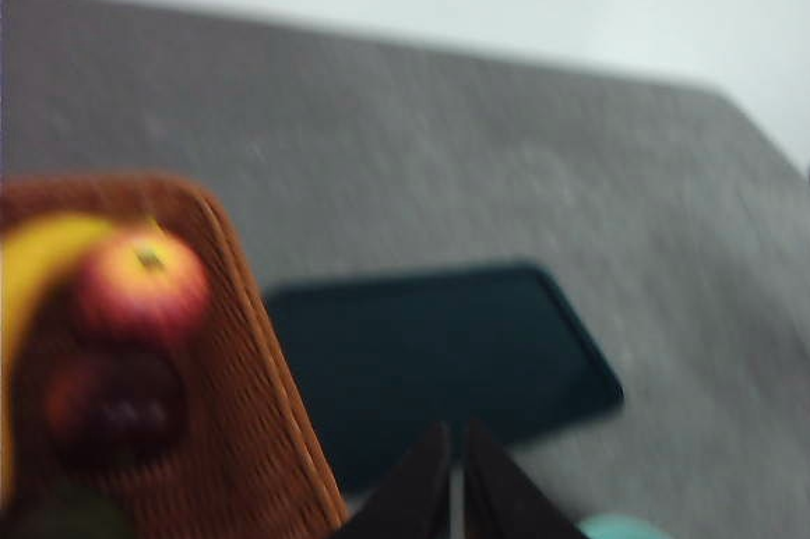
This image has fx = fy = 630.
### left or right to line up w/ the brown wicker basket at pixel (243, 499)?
left

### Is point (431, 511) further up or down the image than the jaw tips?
down

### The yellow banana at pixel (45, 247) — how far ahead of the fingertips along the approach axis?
8.9 inches

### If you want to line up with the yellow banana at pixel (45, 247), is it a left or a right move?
left

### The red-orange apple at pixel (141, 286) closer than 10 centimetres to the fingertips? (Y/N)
N

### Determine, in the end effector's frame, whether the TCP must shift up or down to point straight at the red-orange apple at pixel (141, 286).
down

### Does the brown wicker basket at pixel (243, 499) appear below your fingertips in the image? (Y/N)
Y

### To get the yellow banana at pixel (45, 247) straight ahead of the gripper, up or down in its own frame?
down

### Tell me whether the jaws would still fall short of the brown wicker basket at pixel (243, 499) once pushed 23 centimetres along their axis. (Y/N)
N

